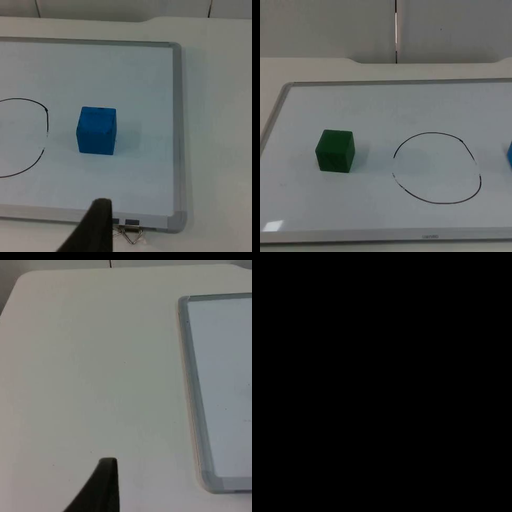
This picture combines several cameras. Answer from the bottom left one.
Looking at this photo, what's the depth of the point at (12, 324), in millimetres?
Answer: Approx. 616 millimetres
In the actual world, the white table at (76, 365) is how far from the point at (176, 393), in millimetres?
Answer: Approx. 172 millimetres
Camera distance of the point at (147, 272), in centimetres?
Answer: Approx. 70.4 centimetres
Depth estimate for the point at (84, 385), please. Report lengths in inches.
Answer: Approx. 19.9 inches
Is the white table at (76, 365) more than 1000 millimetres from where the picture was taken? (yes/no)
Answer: No
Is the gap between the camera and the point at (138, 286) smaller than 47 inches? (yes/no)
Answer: Yes
